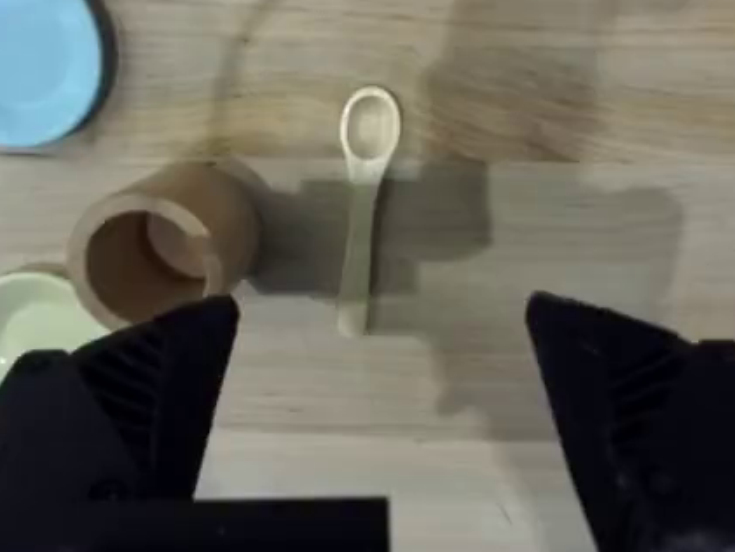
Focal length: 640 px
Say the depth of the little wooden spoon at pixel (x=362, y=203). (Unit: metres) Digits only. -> 0.27
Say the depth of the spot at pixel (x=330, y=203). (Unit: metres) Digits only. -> 0.28
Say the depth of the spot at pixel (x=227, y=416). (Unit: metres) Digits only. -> 0.32
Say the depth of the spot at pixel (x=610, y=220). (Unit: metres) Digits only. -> 0.27
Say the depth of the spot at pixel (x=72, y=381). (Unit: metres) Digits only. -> 0.16
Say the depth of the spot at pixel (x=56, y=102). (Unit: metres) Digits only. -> 0.26
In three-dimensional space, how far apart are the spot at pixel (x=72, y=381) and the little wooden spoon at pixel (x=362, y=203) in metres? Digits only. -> 0.14
